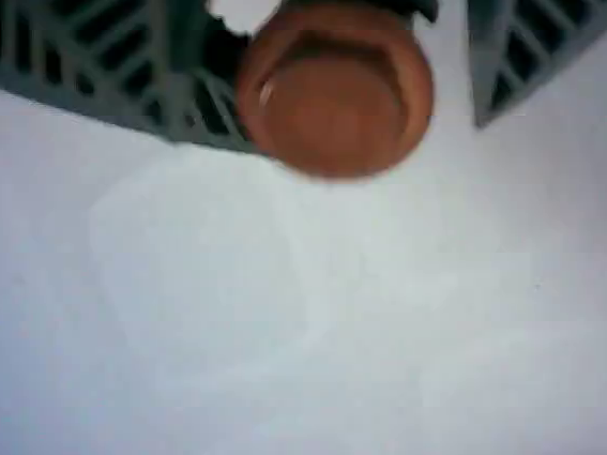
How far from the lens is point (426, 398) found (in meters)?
0.239

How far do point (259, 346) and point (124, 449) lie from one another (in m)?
0.067

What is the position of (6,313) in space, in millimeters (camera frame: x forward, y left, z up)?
(191, 117, -34)

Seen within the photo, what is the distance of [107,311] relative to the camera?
7.90 inches

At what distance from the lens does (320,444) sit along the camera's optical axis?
223mm

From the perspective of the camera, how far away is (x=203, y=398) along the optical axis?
8.26 inches

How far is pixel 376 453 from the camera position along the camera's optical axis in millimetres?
230

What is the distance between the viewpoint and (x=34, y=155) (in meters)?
0.195

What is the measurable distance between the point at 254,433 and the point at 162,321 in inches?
2.49

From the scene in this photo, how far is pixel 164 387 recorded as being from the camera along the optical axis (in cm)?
20.6

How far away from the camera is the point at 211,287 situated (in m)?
0.212

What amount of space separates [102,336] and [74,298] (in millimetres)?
19

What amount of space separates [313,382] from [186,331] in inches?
2.44

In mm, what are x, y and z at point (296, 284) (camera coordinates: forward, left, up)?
(223, 3, -26)
